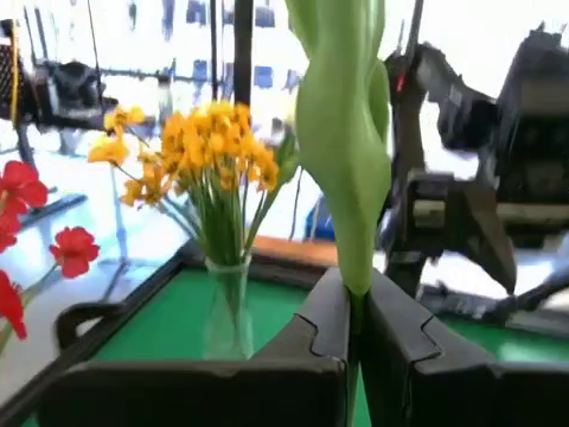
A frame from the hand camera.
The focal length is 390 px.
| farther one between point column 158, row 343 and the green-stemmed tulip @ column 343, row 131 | point column 158, row 343 |
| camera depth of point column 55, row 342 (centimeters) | 48 |
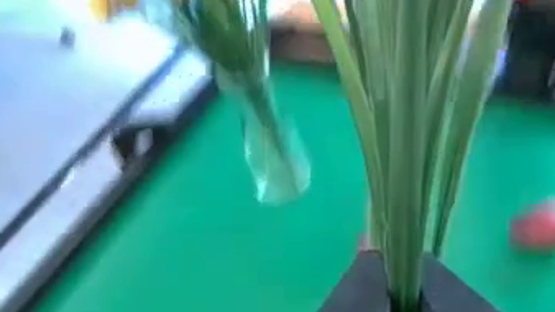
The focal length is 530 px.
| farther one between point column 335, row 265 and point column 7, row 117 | point column 7, row 117 |
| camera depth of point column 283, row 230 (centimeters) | 51 |
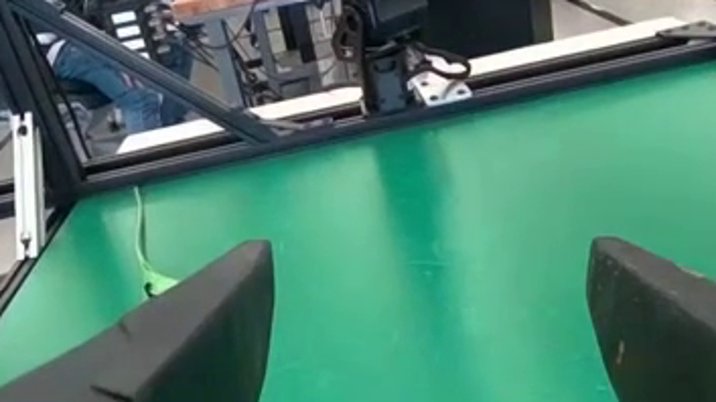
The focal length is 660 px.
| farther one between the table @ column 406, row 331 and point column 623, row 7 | point column 623, row 7 |
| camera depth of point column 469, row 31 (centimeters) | 259 |
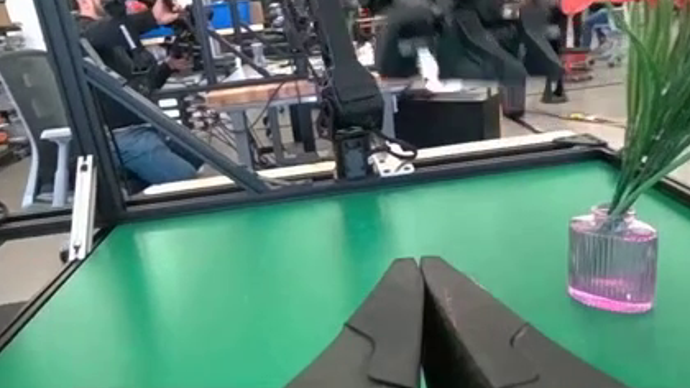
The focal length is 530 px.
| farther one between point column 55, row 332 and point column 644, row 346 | point column 55, row 332 |
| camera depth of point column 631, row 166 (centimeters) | 38 |
